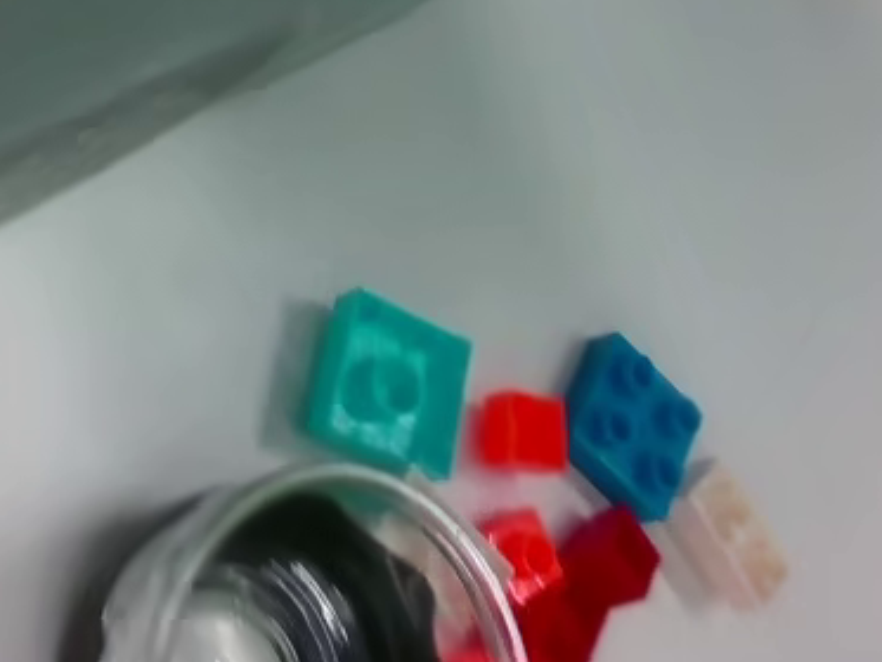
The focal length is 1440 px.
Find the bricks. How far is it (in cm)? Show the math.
Pixel: (386, 377)
Endpoints: (311, 359), (464, 407)
Span in pixels = √((464 − 311)² + (407 − 359)²) = 160 px
Physical span ≈ 3.5 cm
Distance = focal length × physical span / span in pixels = 1440 × 3.5 / 160 = 31.5 cm
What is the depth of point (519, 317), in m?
0.34
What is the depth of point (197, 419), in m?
0.29
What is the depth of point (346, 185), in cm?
32.5
